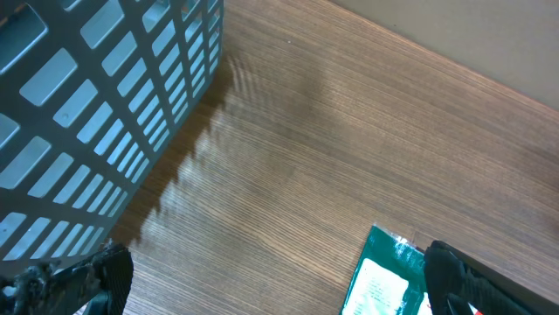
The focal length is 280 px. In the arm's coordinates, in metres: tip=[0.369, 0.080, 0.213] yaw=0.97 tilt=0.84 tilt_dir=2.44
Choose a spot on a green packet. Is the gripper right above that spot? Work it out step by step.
Green packet: pixel (387, 291)
Going straight down, the gripper lands at: (255, 266)
Offset right in the image ~ 0.141 m
Offset up in the image ~ -0.025 m
Image right, in the arm's axes = (cos(yaw), sin(yaw)) = (cos(0.97), sin(0.97)) = (0.565, 0.825)
Image up, in the arm's axes = (-sin(yaw), cos(yaw)) = (-0.825, 0.565)
Move = offset right * image right + offset up * image up = 0.141 * (0.565, 0.825) + (-0.025) * (-0.825, 0.565) = (0.100, 0.102) m
New position = tip + move = (0.369, 0.080) + (0.100, 0.102) = (0.469, 0.182) m
Length of the move = sqrt(0.100**2 + 0.102**2) = 0.143 m
Lined up (within 0.02 m)? 0.143 >= 0.02, so no
